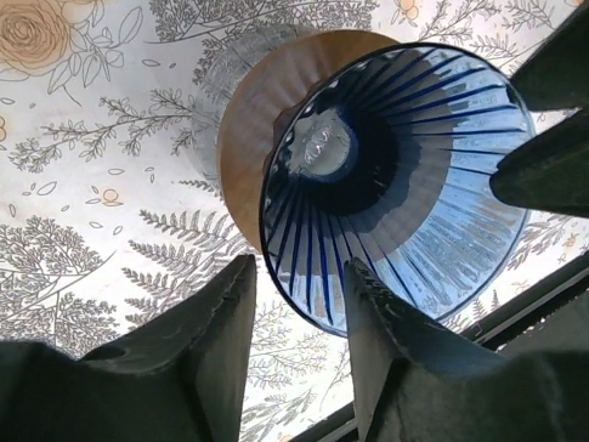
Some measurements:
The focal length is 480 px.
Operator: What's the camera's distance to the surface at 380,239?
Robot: 19 cm
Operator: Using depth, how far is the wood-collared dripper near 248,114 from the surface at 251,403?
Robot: 25 cm
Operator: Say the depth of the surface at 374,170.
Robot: 19 cm
